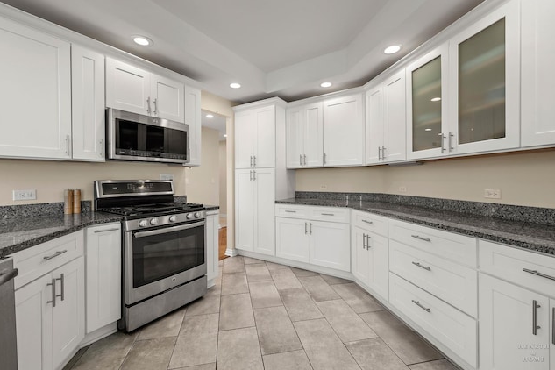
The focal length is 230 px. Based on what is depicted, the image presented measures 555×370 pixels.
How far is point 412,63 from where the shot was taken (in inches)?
92.7

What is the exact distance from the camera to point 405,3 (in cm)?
197

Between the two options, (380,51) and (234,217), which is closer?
(380,51)

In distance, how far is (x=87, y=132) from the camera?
2061 millimetres

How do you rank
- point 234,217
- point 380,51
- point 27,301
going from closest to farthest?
point 27,301 → point 380,51 → point 234,217

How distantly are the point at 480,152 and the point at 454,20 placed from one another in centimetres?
121

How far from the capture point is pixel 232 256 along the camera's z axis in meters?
3.95

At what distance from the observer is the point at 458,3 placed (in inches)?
70.2

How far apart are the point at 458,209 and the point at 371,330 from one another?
1393mm

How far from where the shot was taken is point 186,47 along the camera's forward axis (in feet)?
8.01

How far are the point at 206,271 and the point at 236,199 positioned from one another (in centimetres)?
150

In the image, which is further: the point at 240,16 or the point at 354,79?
the point at 354,79

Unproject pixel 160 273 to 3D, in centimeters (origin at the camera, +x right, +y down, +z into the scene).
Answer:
(-109, 83, 218)

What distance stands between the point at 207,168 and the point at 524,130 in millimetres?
5995

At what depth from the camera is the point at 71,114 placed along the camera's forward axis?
1.95 m

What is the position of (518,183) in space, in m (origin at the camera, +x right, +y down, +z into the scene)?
(1.84, -0.01, 1.79)

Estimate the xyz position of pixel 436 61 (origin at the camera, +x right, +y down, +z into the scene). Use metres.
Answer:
(1.42, -1.10, 2.10)

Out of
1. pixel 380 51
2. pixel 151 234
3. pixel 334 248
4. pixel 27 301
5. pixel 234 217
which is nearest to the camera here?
pixel 27 301

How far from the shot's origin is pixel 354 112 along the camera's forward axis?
3.28 metres

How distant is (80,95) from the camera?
200 centimetres

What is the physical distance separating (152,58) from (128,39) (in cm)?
38

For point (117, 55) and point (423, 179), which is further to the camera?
point (423, 179)

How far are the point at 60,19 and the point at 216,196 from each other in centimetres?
508
